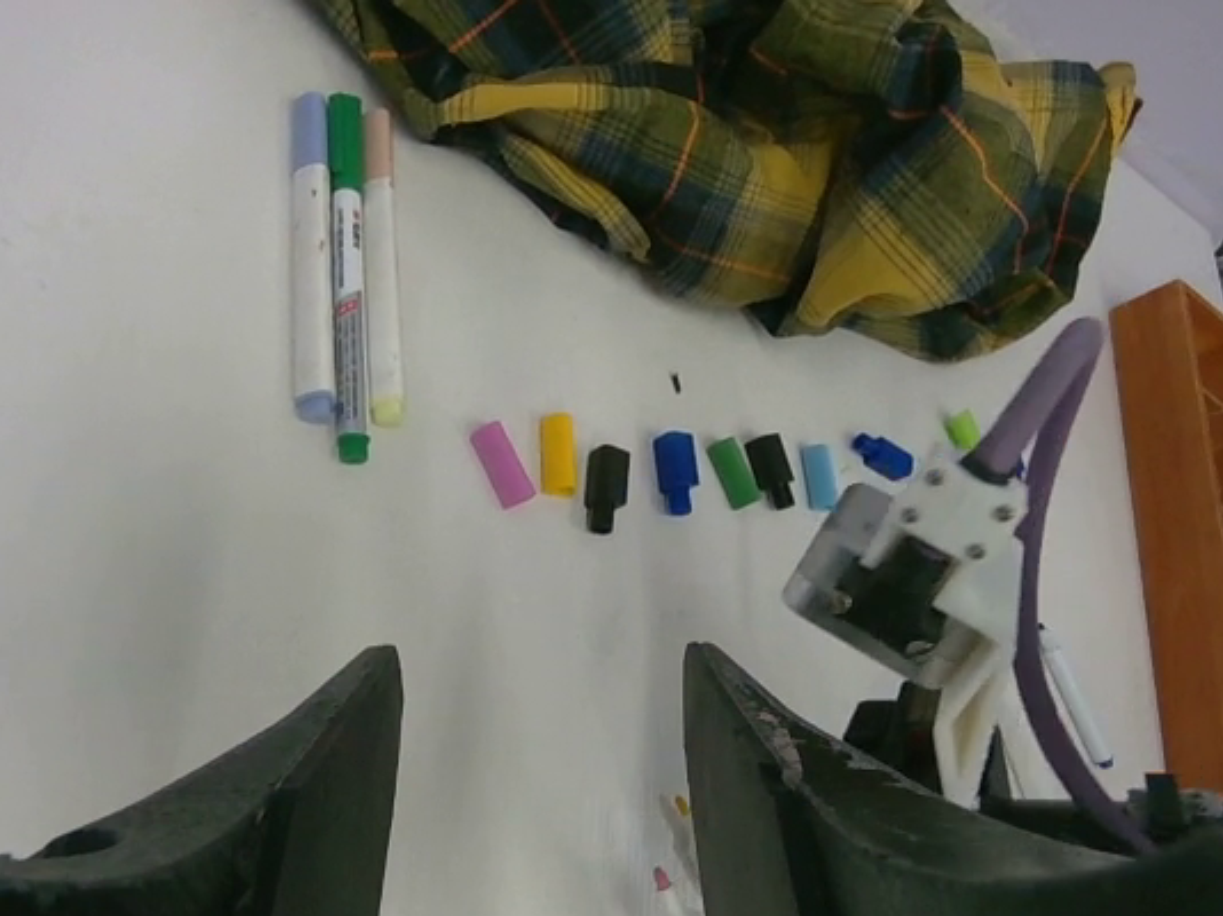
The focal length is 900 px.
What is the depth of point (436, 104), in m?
0.320
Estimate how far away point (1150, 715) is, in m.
0.532
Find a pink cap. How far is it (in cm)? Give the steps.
Position in the image: (491, 445)
Edges: (484, 427), (521, 503)
Size in the image = √((521 − 484)² + (503 − 427)²) = 85 px
Actual size ≈ 3.0 cm
Depth = focal length × actual size / size in the image = 900 × 3.0 / 85 = 31.8 cm
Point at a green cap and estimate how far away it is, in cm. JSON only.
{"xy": [344, 108], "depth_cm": 31.8}
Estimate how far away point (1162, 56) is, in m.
0.644
